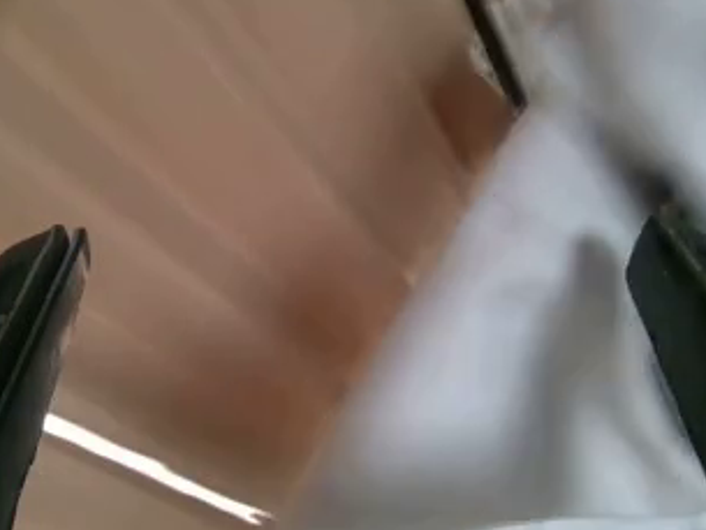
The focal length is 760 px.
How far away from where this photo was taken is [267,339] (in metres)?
0.920

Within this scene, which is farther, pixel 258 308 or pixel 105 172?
pixel 258 308

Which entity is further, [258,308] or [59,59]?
[258,308]

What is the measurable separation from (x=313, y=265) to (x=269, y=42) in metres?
0.292

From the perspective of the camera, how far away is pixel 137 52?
64.3cm

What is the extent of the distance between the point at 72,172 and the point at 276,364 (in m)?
0.408

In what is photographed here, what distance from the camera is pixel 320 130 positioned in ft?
2.874

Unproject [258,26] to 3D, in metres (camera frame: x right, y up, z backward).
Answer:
(-0.096, 0.237, -0.744)

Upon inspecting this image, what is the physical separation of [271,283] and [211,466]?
241mm

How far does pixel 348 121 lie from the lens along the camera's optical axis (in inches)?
35.67

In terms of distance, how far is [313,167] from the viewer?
88.6 centimetres

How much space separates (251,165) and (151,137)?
141mm

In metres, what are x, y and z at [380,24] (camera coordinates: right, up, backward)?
(0.030, 0.283, -0.891)

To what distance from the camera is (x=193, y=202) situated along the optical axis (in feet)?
2.478

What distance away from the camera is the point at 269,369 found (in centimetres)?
94.4

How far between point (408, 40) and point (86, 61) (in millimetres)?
457

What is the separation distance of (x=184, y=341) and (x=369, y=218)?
319mm

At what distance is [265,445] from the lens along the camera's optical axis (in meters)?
0.984

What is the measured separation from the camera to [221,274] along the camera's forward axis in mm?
823

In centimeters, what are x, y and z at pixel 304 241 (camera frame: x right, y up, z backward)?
(-6.2, 2.8, -91.9)

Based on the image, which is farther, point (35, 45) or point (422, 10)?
point (422, 10)
